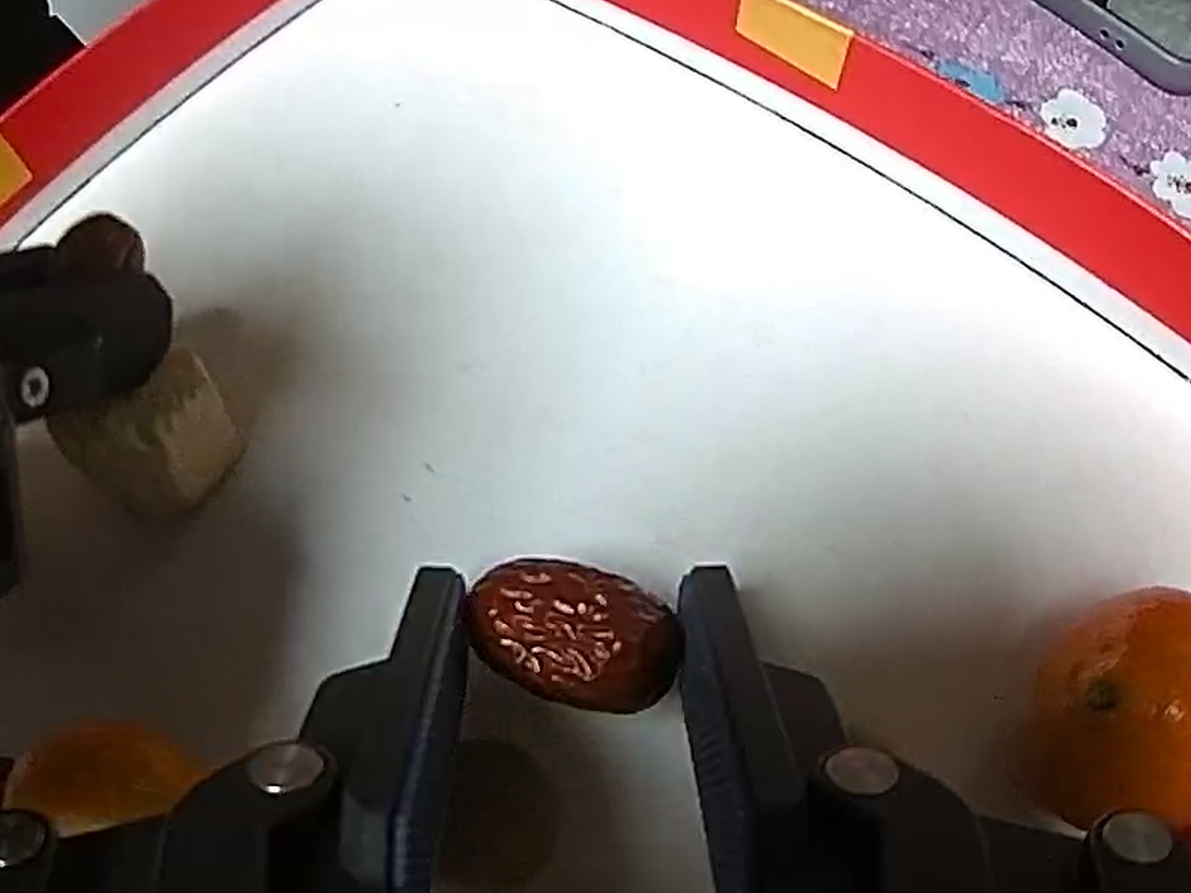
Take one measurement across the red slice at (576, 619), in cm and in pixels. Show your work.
Actual size ≈ 1.8 cm
Edges: (552, 702), (593, 565)
Size in pixels = √((593 − 552)² + (702 − 565)²) = 143 px
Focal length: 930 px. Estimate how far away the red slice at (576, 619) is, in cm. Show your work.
Depth = focal length × actual size / size in pixels = 930 × 1.8 / 143 = 11.7 cm
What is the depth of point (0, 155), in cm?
17.9
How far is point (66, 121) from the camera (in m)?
0.188
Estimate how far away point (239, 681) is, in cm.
13.2
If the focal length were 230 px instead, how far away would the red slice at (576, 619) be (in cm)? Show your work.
Depth = focal length × actual size / size in pixels = 230 × 1.8 / 143 = 2.9 cm
